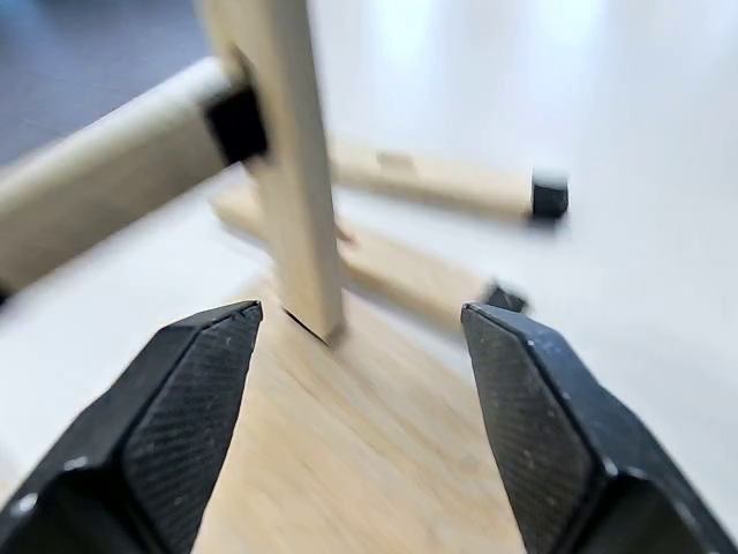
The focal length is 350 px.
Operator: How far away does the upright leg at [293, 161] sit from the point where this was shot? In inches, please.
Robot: Maybe 4.5 inches.
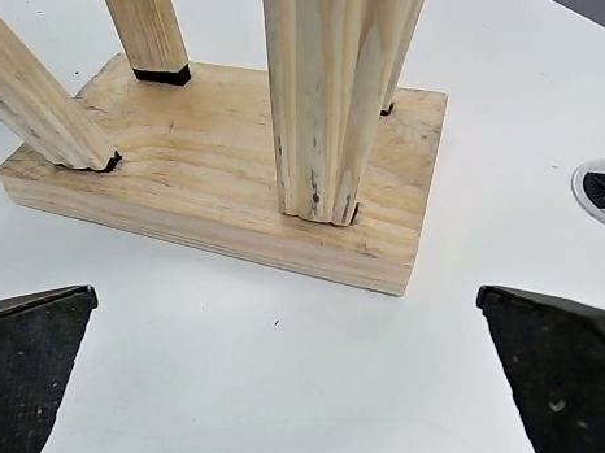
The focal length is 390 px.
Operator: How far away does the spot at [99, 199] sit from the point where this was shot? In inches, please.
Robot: Maybe 8.4 inches.
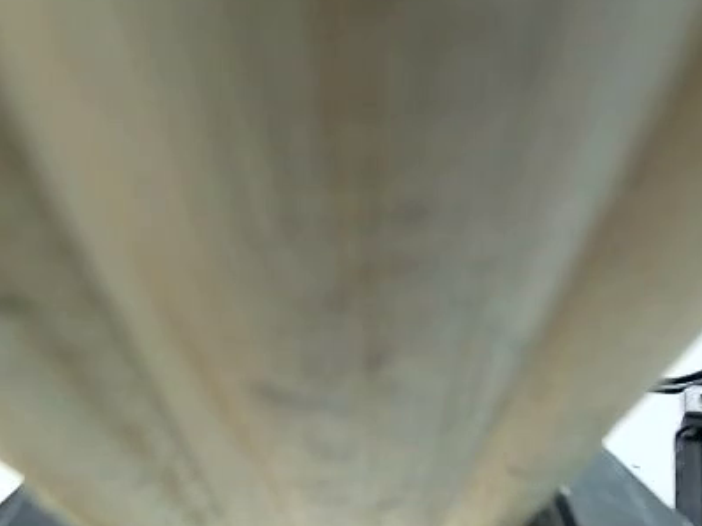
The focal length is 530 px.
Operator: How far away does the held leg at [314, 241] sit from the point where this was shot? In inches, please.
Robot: Maybe 1.5 inches.
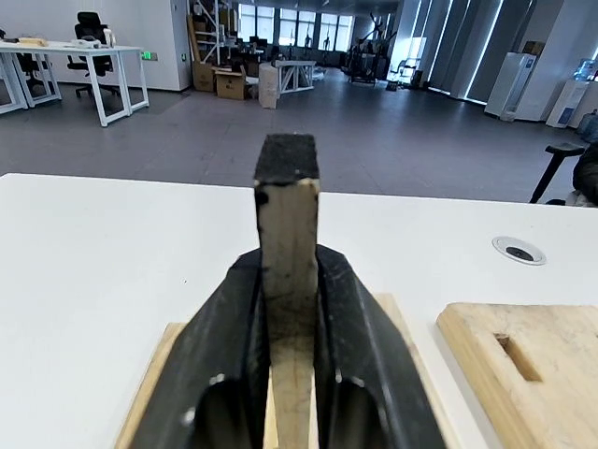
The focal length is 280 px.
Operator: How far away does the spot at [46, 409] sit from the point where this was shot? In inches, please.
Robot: Maybe 6.3 inches.
